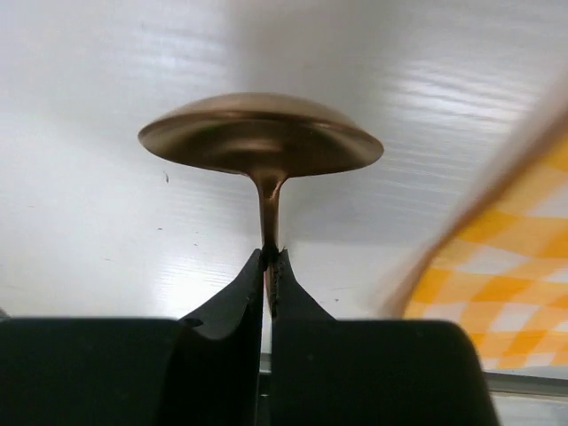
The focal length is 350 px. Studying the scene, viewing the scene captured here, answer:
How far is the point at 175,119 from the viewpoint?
115 millimetres

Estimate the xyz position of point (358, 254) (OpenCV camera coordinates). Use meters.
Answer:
(0.039, 0.020, 0.180)

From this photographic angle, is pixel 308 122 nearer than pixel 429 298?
Yes

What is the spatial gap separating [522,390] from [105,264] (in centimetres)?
42.3

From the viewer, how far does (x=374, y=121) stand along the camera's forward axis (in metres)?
0.117

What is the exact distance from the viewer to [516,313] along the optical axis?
8.22 inches

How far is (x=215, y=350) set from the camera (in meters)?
0.046

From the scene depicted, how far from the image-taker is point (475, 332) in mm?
211

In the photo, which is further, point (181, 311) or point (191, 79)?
point (181, 311)

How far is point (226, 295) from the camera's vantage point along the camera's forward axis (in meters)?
0.095

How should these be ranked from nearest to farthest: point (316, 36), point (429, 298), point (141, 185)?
1. point (316, 36)
2. point (141, 185)
3. point (429, 298)

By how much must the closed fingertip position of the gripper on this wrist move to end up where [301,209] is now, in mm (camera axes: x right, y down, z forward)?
(14, -19, 5)

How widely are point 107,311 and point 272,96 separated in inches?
8.57

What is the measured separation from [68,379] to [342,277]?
178mm

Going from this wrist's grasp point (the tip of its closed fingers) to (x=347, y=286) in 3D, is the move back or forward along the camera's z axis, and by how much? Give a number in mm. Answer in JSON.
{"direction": "forward", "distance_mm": 58}

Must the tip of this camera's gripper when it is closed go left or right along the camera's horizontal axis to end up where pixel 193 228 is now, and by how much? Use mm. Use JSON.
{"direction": "left", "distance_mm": 38}

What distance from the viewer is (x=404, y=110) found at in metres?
0.113

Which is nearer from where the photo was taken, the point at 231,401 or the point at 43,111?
the point at 231,401

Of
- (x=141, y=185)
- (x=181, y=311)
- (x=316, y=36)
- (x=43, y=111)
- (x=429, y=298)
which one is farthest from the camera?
(x=181, y=311)

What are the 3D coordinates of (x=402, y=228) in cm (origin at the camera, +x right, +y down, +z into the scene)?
(5.5, 0.6, 16.2)

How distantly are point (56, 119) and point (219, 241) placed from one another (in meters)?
0.087

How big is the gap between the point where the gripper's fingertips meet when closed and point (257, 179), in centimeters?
3.8

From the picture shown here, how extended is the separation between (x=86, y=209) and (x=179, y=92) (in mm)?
84

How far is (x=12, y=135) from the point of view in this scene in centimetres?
12.8

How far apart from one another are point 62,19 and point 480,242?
175 millimetres

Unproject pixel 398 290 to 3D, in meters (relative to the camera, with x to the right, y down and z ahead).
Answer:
(0.069, 0.045, 0.209)

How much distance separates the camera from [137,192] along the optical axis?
0.491ft
